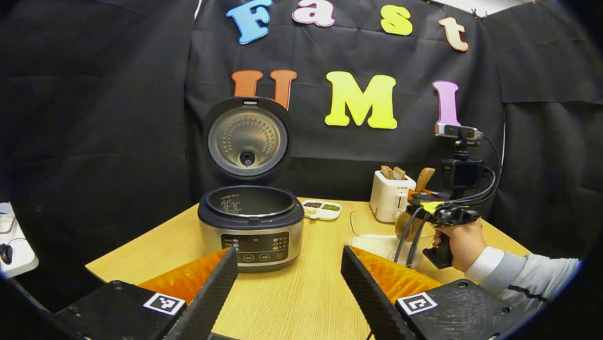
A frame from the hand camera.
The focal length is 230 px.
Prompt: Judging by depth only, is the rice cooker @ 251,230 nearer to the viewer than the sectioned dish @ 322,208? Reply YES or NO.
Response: YES

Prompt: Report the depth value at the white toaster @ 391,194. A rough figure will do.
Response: 27 in

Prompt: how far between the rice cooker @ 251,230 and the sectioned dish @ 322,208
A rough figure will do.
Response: 19 in

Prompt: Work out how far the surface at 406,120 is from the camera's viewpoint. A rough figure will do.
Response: 38 in

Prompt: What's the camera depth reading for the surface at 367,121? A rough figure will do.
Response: 39 in

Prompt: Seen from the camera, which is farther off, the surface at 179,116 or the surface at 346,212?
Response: the surface at 179,116

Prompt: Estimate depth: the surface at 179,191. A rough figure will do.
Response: 39 in

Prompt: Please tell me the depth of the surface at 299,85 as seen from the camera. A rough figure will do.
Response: 38 in

